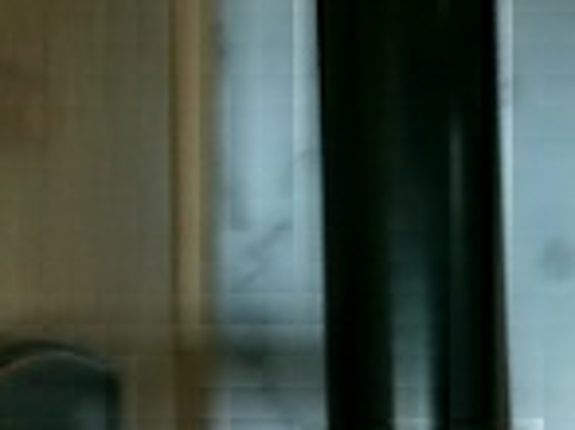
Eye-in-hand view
Operator: Can you tell if the surface at x=217, y=216 is more than 500 millimetres away from the camera?
Robot: No
Operator: What distance is the surface at x=514, y=209 from the camera at?
Robot: About 218 millimetres from the camera.
Operator: Depth estimate for the surface at x=526, y=353, please.
Robot: Its depth is about 216 millimetres.
